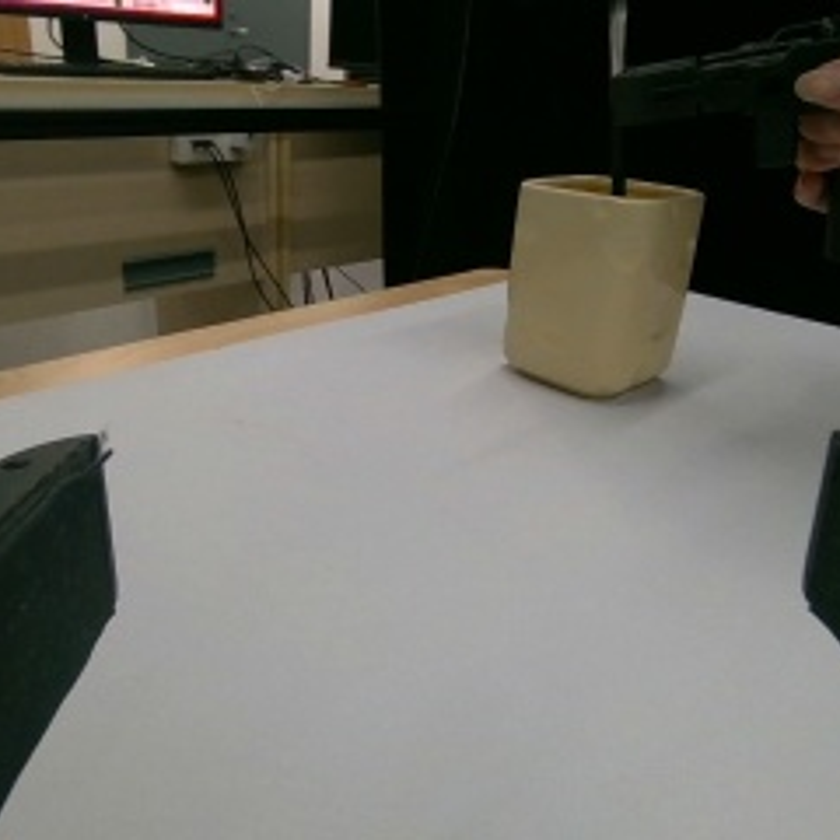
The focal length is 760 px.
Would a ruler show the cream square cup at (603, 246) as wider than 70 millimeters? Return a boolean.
True
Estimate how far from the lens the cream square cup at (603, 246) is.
Looks like 38.5 centimeters.
